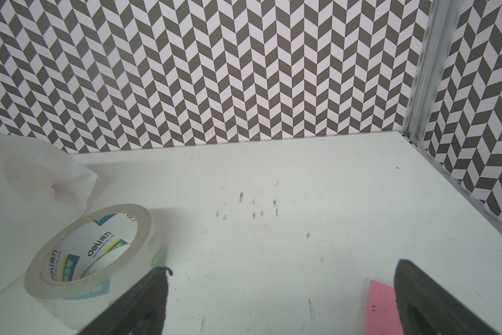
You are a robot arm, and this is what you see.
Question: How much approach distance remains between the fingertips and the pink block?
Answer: approx. 35 millimetres

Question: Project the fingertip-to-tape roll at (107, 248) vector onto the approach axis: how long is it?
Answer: approx. 116 millimetres

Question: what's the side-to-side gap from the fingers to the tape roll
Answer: left by 173 millimetres

